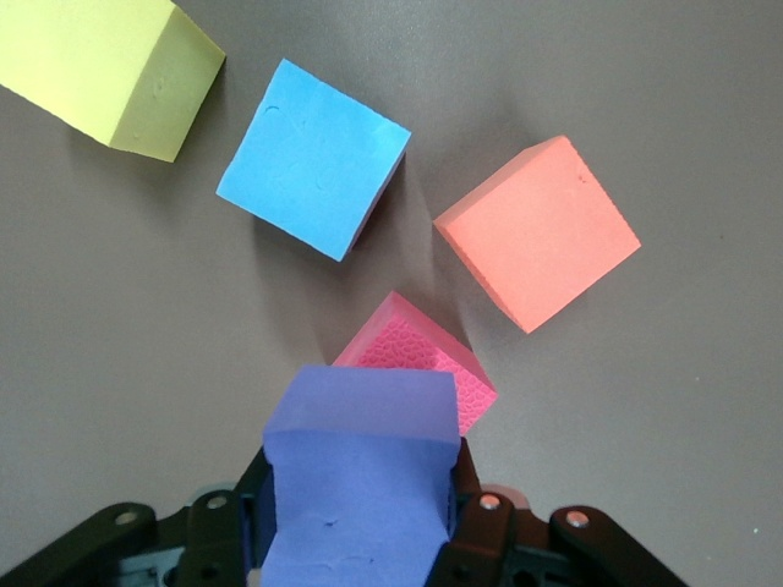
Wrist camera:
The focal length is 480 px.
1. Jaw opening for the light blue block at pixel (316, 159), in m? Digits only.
0.059
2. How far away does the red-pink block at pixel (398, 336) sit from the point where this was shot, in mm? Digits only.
205
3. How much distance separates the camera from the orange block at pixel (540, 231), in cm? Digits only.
19.9
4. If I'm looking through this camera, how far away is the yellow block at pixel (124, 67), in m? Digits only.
0.185
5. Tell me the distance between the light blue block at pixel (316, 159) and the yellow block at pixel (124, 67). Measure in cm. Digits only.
8.2
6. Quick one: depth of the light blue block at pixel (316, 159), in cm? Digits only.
19.4
